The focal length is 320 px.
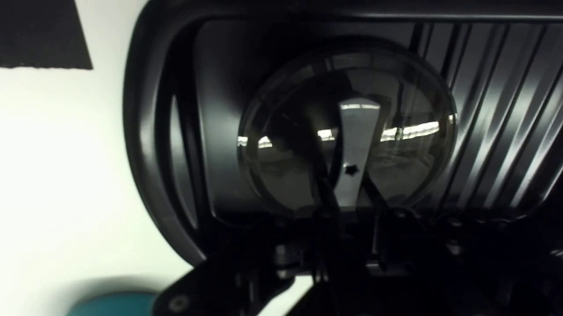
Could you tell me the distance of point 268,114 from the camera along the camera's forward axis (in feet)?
0.50

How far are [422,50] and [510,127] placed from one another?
6.8 cm

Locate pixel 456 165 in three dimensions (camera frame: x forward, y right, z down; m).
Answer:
(0.183, 0.099, 0.003)

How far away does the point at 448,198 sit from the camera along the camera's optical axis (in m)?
0.20

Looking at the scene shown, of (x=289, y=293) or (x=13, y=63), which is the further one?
(x=289, y=293)

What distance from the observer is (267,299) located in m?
0.11

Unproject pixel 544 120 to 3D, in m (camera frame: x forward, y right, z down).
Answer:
(0.166, 0.135, -0.020)

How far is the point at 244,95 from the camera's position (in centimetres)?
15.5

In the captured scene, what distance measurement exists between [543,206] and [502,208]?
0.02 metres

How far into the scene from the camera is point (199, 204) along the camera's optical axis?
0.18m

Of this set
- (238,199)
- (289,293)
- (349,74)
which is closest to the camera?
(349,74)

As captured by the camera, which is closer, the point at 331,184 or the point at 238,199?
the point at 331,184

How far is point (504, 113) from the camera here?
165 millimetres

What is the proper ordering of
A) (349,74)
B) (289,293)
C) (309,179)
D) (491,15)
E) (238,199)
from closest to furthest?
(491,15) → (349,74) → (309,179) → (238,199) → (289,293)

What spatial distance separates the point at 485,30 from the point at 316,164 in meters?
0.10

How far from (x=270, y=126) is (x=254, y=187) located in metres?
0.04

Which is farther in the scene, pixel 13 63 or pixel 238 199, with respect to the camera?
pixel 238 199

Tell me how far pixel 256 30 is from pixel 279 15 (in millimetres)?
23

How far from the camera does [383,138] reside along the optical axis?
15.8cm

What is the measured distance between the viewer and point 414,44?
14.7 centimetres

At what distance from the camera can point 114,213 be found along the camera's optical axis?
7.60 inches

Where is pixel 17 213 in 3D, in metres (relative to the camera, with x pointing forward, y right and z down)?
(0.189, -0.155, 0.032)

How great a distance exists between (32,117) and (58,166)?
2.8 centimetres
